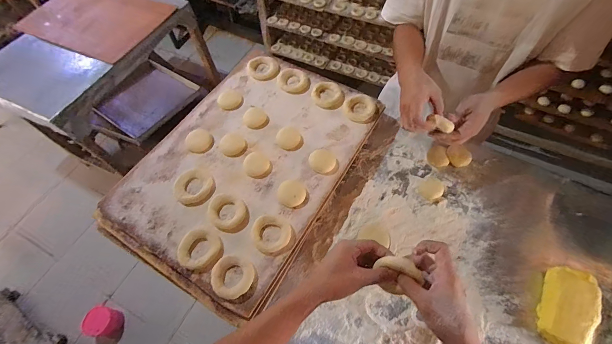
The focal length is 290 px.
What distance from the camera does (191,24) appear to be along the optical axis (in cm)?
160.4

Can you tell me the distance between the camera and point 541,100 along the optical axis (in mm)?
1431

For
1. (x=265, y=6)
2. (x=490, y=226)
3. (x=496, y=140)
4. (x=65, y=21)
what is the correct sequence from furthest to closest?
(x=265, y=6)
(x=496, y=140)
(x=65, y=21)
(x=490, y=226)

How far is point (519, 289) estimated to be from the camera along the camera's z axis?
1.855 ft

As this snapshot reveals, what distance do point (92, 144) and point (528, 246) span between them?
7.175 ft

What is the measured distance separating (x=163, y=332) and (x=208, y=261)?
118.9cm

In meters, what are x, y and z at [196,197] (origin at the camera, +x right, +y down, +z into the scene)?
(-0.238, 0.055, 0.635)

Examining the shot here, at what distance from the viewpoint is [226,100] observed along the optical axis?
0.762 m

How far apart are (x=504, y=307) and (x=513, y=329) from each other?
3.7cm

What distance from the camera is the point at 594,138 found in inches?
54.92

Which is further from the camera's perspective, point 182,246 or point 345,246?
point 182,246

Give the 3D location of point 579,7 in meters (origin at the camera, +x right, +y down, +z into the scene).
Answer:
(0.560, -0.337, 0.599)

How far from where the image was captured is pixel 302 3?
5.173 feet

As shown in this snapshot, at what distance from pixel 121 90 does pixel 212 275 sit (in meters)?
1.768

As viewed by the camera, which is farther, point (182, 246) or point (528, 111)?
point (528, 111)

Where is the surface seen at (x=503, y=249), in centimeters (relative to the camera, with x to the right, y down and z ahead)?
(41.4, 16.2, 61.0)

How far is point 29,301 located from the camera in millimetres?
1509

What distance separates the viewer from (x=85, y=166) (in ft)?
6.090

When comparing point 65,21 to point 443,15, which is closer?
point 443,15

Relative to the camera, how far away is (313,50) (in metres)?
2.041

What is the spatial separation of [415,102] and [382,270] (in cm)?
35.7

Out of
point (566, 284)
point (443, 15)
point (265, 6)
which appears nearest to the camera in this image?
point (566, 284)

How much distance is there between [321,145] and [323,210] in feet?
0.501
